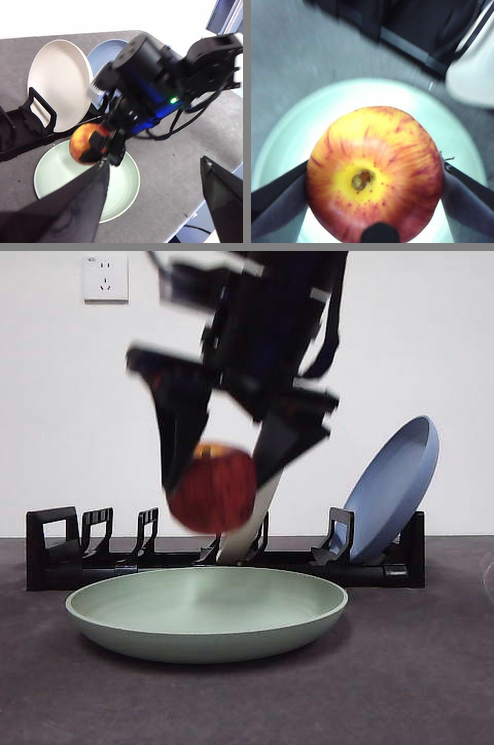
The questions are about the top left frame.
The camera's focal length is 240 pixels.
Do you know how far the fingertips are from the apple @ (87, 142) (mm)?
213 millimeters.
